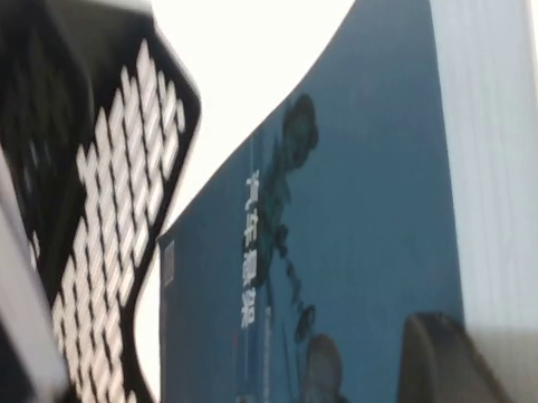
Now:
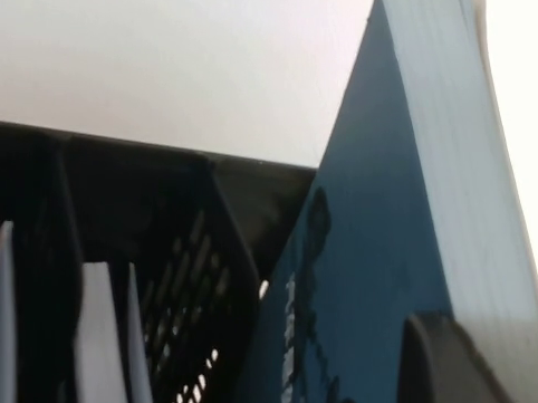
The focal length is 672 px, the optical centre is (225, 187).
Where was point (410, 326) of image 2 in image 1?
on the gripper
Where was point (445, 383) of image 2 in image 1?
on the gripper
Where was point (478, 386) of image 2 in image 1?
on the gripper
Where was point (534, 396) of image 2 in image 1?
on the gripper
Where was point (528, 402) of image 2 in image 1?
on the gripper
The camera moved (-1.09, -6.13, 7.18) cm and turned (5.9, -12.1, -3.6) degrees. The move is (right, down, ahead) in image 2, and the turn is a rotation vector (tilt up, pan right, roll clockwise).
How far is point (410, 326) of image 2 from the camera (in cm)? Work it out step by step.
Match in image 1: it moves with the camera, so can't triangulate
Depth by eye ~ 10.6 cm
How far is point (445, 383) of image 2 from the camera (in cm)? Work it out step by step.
Match in image 1: it moves with the camera, so can't triangulate
Depth by eye ~ 8.4 cm
